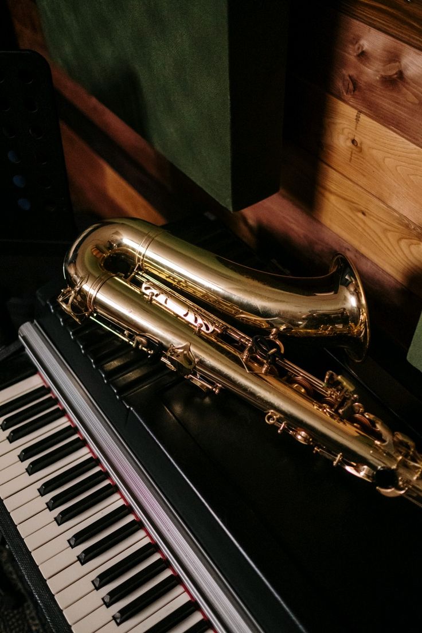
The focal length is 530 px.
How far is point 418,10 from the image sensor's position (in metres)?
0.80

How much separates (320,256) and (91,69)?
788 mm

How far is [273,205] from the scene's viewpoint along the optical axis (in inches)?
54.2

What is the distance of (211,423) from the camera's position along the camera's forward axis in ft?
3.48

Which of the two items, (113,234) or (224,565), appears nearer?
(224,565)

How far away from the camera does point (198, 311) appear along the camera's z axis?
1163 millimetres

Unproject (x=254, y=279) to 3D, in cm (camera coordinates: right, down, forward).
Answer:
(9, -8, 111)

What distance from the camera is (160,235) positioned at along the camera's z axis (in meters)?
1.23

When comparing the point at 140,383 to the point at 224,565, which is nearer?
the point at 224,565

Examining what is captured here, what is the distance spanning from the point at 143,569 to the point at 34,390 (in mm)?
537

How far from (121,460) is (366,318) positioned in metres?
0.59

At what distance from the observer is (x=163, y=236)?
1.23 m

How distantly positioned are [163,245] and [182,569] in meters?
0.67

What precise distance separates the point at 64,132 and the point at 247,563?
6.21 feet

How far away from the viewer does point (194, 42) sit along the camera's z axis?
100 cm

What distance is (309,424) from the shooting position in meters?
0.99

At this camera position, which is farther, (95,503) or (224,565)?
(95,503)

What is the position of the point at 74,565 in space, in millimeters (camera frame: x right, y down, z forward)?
(-277, 503, 1079)

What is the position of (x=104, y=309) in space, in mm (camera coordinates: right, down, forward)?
(-244, -15, 1219)

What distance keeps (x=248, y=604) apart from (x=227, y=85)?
3.01ft

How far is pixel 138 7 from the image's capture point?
1099mm
